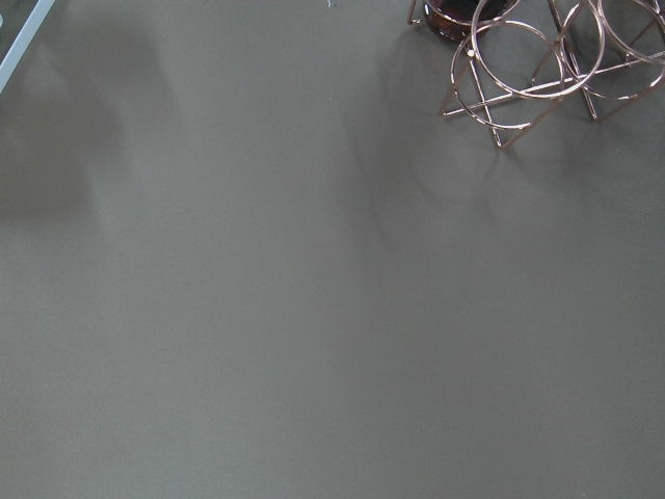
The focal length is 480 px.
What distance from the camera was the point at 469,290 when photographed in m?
0.41

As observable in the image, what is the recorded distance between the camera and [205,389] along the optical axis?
0.41 metres

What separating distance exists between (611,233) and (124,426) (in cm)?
44.4

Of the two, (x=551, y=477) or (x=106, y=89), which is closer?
(x=551, y=477)

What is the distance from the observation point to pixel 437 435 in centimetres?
39.9

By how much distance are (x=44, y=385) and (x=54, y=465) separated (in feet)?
0.22

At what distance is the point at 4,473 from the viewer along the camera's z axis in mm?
401

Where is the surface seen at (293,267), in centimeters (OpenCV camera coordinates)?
(-3.4, 1.3, 41.5)

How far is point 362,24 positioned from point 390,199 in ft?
0.53

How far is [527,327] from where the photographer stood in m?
0.41

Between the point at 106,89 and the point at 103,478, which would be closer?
the point at 103,478

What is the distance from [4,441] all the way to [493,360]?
1.364ft

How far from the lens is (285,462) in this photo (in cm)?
39.8

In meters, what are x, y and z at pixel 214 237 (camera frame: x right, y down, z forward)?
(-0.102, -0.013, 0.418)

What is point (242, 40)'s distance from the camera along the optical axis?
1.430ft

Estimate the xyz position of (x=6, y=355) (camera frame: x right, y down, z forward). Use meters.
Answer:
(-0.279, 0.088, 0.411)

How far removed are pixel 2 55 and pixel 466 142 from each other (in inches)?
16.78

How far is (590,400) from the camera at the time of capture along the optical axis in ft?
1.31

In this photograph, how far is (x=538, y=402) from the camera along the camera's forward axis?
1.313 ft

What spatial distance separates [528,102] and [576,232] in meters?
0.12

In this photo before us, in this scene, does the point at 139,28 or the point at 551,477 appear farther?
the point at 139,28
